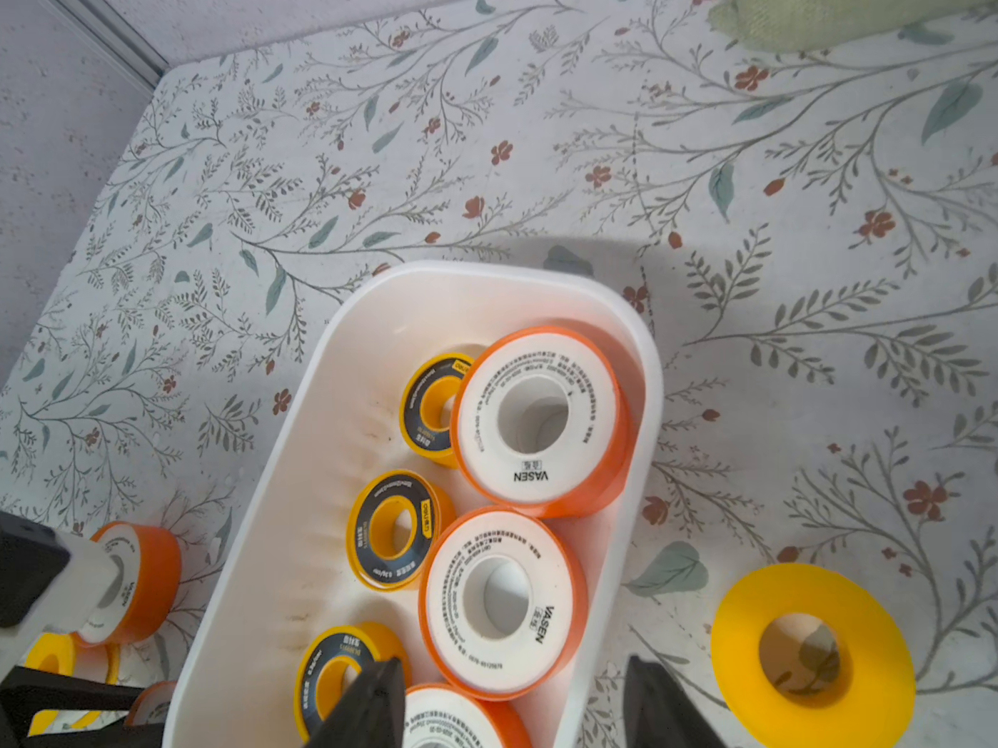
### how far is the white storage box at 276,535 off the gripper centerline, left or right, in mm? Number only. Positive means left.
116

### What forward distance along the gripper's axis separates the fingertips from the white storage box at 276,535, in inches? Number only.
4.8

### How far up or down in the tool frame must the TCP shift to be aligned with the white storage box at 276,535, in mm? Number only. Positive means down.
64

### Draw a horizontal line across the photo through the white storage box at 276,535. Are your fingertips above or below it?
below

